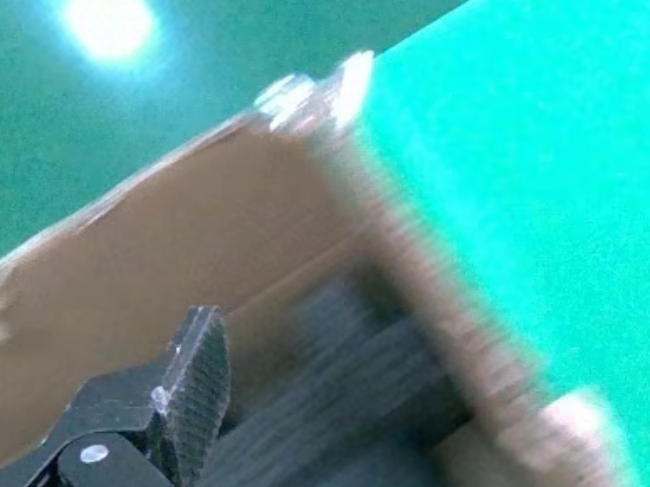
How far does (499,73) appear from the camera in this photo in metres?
0.457

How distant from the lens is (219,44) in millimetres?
554

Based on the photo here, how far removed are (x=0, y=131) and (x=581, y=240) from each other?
41.5cm

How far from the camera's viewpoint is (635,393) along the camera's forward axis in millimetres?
372

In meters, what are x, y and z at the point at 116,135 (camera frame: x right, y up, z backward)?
(-0.145, 0.076, -0.545)

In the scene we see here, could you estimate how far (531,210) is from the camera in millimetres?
418

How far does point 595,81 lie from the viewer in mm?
438

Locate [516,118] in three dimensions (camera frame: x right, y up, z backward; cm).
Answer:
(11.8, 7.7, -44.2)

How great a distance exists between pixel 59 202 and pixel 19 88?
0.324 feet

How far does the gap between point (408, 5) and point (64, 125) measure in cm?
26.1

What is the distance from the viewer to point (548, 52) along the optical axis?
17.86 inches

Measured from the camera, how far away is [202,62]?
0.552 metres

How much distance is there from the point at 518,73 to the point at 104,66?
301mm

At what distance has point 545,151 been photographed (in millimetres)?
429

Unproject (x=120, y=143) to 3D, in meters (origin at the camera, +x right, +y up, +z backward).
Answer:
(-0.143, 0.070, -0.543)

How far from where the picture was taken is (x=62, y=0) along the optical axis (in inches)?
23.16
